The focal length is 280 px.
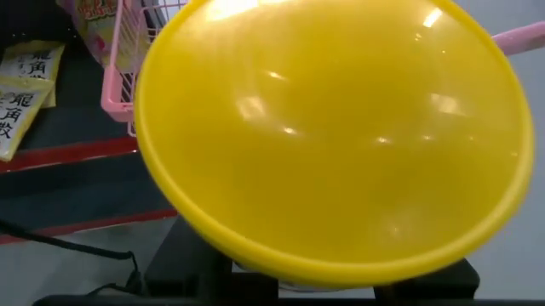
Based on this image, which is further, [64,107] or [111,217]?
[111,217]

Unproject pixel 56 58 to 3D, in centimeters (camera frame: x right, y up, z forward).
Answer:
(-49.1, 22.4, 64.1)

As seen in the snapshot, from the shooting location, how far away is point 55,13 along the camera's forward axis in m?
0.61

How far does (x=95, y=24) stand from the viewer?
561 mm

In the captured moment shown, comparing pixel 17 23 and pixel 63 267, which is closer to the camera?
pixel 17 23

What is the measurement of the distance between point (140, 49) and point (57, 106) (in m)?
0.22

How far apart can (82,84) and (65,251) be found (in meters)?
0.64

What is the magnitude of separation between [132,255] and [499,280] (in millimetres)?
1266

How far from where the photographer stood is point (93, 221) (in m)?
0.91

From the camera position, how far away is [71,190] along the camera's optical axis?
93.6 cm

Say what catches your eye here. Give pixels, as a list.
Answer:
- yellow lid [331, 135]

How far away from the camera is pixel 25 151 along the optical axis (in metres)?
0.57

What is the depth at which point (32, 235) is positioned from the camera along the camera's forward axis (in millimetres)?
916

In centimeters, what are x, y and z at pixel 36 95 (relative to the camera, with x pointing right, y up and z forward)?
(-49.6, 12.7, 59.2)

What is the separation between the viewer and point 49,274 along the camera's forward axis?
92.3 cm

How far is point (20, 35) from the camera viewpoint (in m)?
0.65

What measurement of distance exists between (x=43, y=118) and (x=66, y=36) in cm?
21.5
